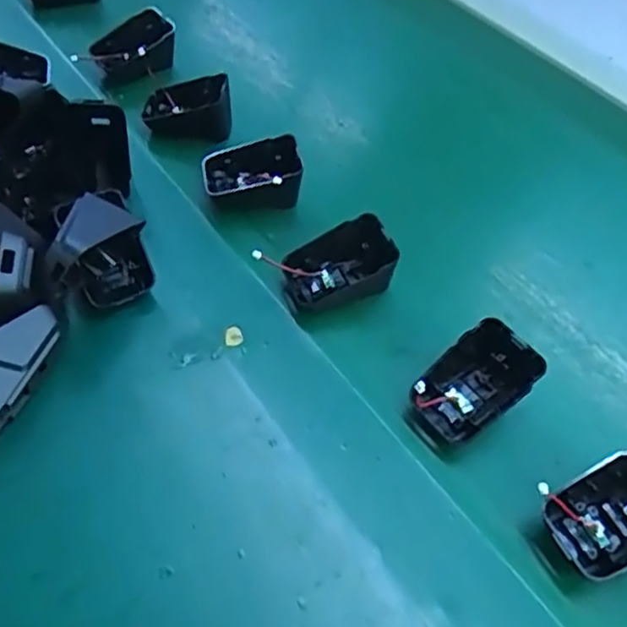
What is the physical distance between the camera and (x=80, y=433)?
1.198 feet

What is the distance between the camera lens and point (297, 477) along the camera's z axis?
36.0 centimetres

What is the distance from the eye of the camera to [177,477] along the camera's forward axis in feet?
1.163

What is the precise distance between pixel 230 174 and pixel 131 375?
168mm

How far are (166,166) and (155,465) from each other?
0.242m

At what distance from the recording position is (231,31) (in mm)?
614

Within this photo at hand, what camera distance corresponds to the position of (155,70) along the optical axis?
55.1cm

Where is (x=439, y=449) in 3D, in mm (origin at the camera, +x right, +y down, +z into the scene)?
(71, 76, 399)

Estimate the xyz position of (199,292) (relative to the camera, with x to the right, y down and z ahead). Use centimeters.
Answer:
(-7.2, -1.3, 41.7)

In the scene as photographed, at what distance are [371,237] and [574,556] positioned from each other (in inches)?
7.92

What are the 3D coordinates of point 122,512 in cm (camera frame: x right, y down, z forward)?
(-9.7, 10.0, 34.3)

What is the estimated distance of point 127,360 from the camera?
39.1cm

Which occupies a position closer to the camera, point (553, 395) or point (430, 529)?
point (430, 529)

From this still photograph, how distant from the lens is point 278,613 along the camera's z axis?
12.72 inches

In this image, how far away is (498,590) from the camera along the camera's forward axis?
341 millimetres

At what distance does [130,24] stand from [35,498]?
39.2cm

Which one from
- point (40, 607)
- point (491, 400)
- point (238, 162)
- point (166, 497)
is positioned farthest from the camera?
point (238, 162)

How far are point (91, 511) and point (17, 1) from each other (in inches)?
20.48

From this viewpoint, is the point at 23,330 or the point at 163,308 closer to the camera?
the point at 23,330

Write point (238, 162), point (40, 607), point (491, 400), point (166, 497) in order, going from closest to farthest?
point (40, 607)
point (166, 497)
point (491, 400)
point (238, 162)

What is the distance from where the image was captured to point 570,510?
0.358m
